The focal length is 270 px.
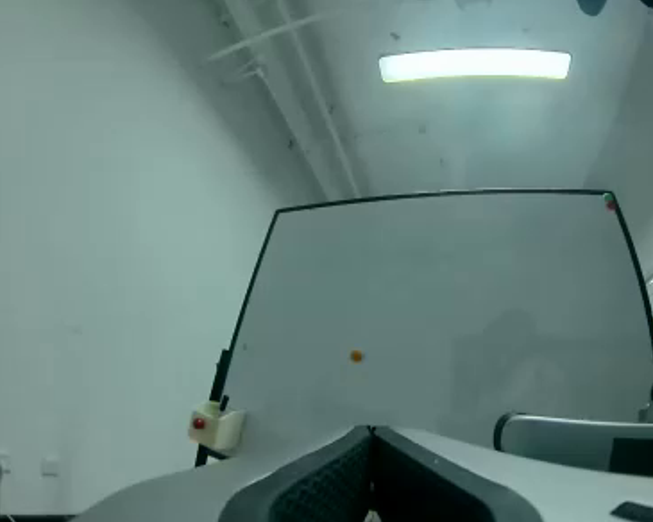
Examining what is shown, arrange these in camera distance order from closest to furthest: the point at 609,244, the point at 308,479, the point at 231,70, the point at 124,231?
1. the point at 308,479
2. the point at 609,244
3. the point at 124,231
4. the point at 231,70

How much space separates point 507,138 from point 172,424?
4161 mm

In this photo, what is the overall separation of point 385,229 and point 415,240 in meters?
0.12

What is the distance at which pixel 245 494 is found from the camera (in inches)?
2.21

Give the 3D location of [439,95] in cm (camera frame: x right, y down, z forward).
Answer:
(109.0, -174.1, 245.7)

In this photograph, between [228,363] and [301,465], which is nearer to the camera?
[301,465]

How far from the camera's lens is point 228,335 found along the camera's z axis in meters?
2.22

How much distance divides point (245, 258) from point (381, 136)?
2060 millimetres

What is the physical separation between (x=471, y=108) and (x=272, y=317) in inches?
114.66

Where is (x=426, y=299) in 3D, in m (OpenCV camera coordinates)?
(0.296, 0.111, 0.757)

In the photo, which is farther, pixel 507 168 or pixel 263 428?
pixel 507 168

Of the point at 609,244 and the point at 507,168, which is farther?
the point at 507,168

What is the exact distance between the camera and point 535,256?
68.7 centimetres

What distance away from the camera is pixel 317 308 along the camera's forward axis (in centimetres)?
88.4

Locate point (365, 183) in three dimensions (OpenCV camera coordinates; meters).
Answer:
(0.524, -1.083, 3.683)

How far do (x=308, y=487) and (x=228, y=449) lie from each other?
0.87 metres

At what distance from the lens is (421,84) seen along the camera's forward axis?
2.42 m

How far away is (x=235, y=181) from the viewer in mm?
2384

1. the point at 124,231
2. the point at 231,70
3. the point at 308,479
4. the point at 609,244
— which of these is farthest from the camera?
the point at 231,70

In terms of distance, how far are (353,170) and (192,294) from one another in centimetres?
254.5

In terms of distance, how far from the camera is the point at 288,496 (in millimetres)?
57

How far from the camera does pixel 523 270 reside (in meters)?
0.68

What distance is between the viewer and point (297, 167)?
3.32 m
